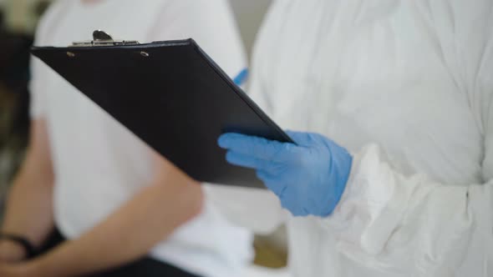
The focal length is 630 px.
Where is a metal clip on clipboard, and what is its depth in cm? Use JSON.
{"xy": [104, 41], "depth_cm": 76.5}
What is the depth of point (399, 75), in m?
0.875
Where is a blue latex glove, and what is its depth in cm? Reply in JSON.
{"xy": [295, 168], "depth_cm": 85.1}
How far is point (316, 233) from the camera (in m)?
0.984
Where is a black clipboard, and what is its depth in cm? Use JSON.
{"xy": [167, 101], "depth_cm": 84.2}
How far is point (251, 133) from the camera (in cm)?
87.2
